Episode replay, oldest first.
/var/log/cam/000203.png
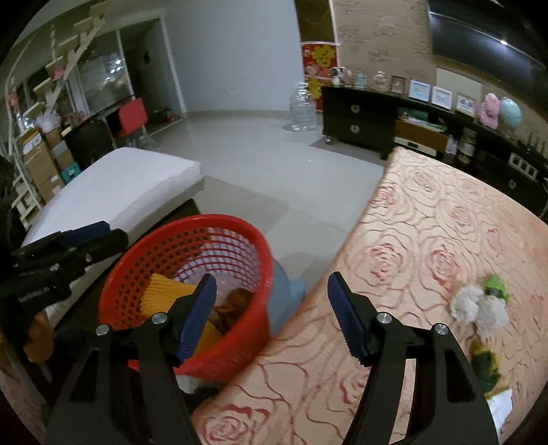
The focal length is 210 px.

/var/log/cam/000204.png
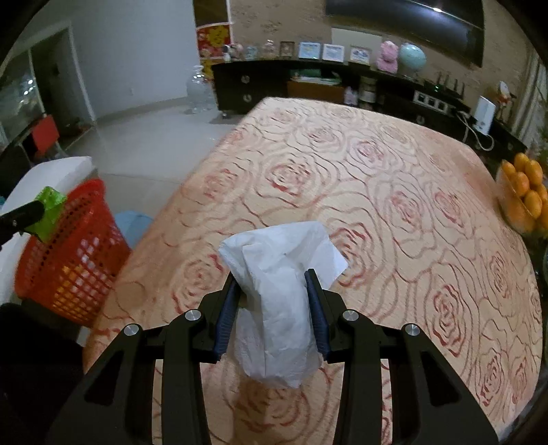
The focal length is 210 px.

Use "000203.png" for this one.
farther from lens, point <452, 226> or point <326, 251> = point <326, 251>
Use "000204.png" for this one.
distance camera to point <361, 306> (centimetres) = 17.1
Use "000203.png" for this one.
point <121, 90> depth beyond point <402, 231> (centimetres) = 181.9
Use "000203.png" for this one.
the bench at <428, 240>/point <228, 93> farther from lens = point <228, 93>
